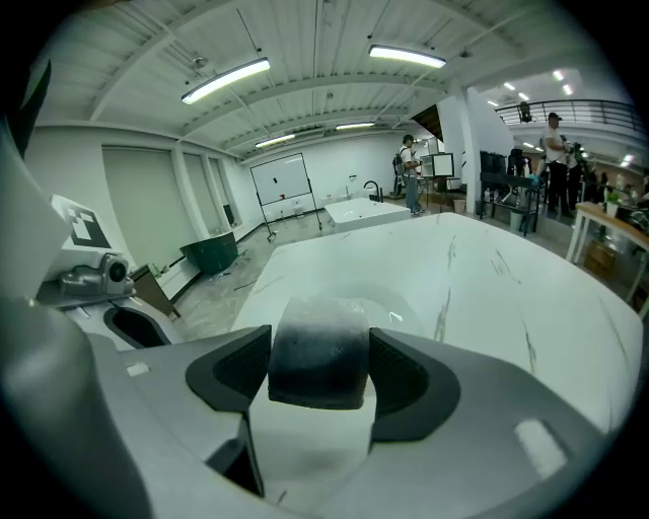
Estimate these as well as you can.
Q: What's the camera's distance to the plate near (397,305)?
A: 0.20 m
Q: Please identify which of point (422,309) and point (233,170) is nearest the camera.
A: point (422,309)
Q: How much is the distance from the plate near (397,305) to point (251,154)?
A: 6.49 m
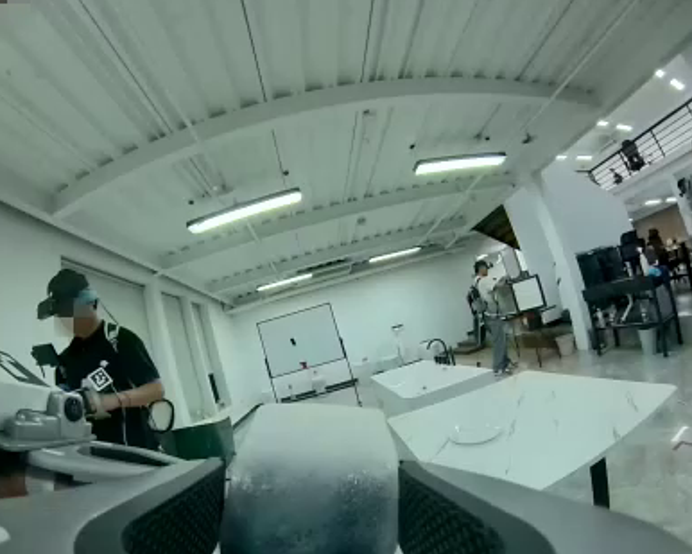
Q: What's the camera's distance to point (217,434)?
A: 2.48 m
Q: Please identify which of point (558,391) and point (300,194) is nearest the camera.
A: point (558,391)
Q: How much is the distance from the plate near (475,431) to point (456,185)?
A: 4.21 m
